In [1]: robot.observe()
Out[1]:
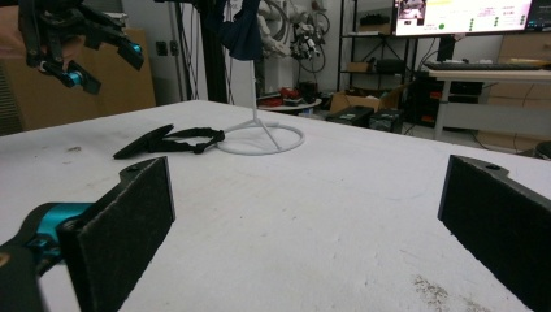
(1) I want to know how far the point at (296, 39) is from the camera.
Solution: I'd say 3.04 m.
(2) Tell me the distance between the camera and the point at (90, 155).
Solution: Depth: 0.38 m.
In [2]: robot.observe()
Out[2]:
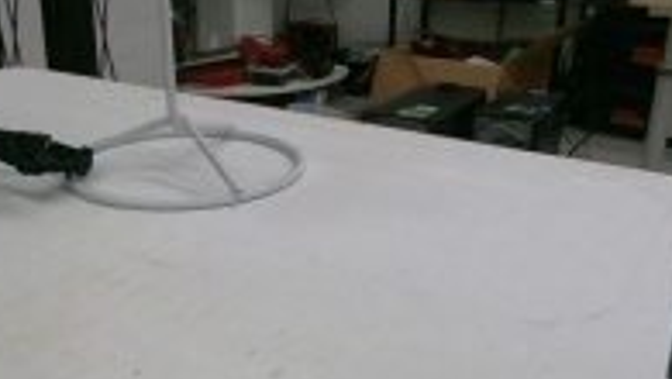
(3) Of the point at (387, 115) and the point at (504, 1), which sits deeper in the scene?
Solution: The point at (504, 1) is the more distant one.
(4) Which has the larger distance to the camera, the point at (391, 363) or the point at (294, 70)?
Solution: Looks like the point at (294, 70).
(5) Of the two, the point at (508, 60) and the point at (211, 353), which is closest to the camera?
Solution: The point at (211, 353).
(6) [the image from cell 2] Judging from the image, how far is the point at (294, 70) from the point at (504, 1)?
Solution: Looks like 0.86 m.
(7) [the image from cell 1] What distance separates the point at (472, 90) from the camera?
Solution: Looks like 2.24 m.
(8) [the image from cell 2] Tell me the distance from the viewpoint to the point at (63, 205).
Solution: Somewhere near 0.37 m.
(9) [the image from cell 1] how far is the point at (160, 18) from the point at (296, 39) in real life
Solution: My estimate is 1.45 m.
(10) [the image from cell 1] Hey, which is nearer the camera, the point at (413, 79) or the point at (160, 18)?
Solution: The point at (160, 18) is in front.
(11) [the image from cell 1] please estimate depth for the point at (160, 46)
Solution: Its depth is about 2.23 m.
